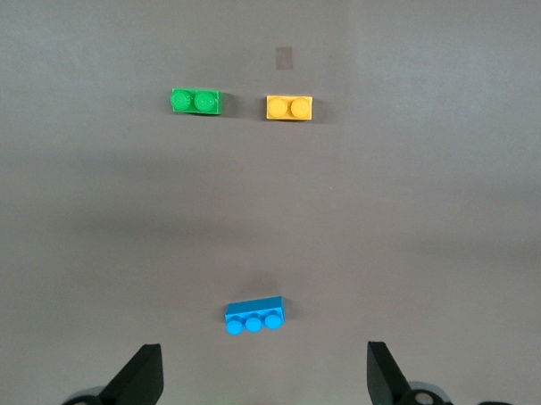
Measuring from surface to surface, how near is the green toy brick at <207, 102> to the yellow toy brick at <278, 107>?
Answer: 6.1 cm.
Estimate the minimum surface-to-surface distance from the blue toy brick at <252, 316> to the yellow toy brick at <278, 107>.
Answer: 29.2 cm.
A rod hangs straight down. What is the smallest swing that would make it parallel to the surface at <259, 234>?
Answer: 90°.
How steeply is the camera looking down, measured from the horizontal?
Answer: 76°.
